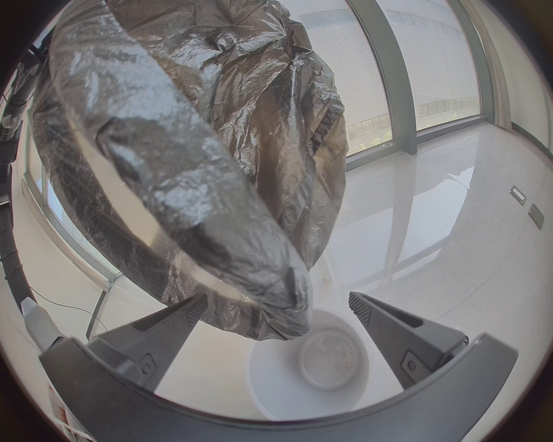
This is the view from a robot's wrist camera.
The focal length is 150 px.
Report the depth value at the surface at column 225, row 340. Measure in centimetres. 48.4 cm.
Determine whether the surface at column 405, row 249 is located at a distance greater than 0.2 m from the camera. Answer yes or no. Yes.
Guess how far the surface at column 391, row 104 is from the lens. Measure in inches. 24.9 in.
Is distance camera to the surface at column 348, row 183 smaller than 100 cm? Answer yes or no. Yes.
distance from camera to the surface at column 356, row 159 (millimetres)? 838 mm.
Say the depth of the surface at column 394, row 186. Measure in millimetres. 623 mm.
